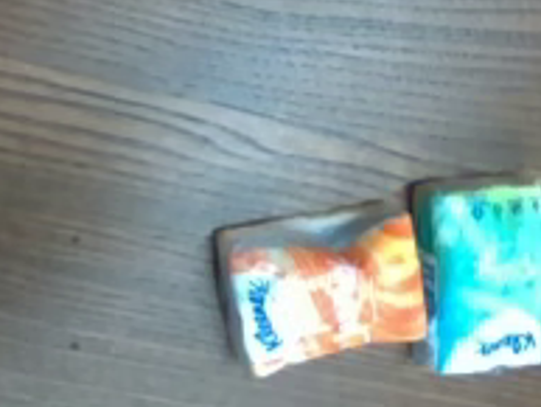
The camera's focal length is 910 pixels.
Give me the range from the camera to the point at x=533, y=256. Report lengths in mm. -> ~361 mm.
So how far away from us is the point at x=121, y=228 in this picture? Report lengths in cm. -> ~35.6 cm.
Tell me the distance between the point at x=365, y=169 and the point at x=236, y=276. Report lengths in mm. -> ~71 mm.
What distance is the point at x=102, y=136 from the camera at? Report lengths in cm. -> ~34.9 cm.
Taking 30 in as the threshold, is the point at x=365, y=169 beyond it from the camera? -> No.
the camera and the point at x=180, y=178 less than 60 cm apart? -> Yes.
